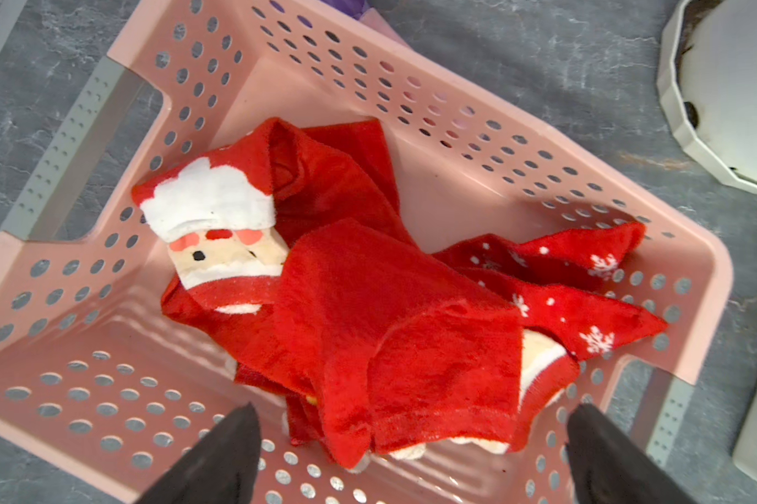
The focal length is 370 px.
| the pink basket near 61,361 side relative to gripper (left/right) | Left |
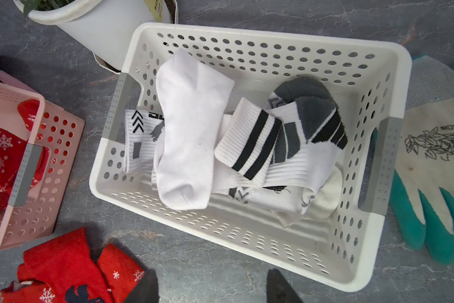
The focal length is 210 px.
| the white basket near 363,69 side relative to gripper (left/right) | Right |
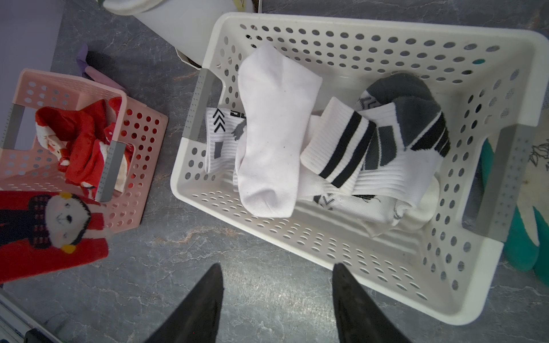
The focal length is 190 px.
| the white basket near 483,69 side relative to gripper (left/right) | Right |
